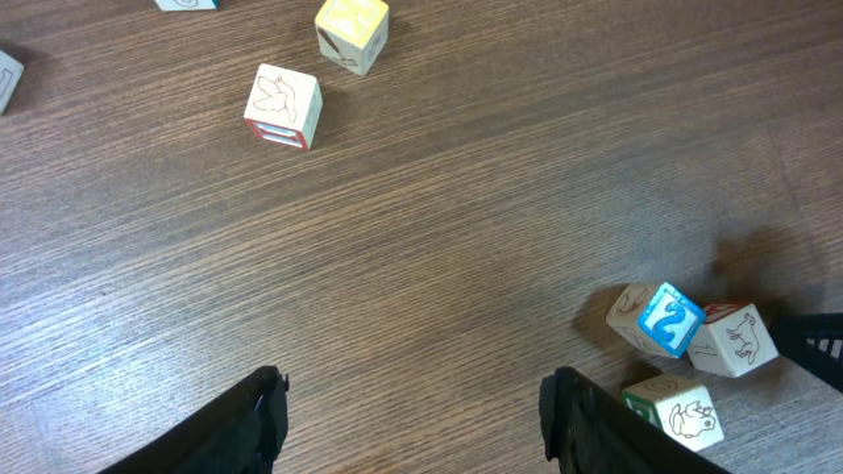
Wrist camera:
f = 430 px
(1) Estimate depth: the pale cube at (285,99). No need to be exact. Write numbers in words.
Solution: eight inches
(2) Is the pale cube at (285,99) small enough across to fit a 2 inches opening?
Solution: yes
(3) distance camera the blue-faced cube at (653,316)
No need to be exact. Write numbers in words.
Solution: nine inches
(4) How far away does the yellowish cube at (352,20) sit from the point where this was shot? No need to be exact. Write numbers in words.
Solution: nine inches
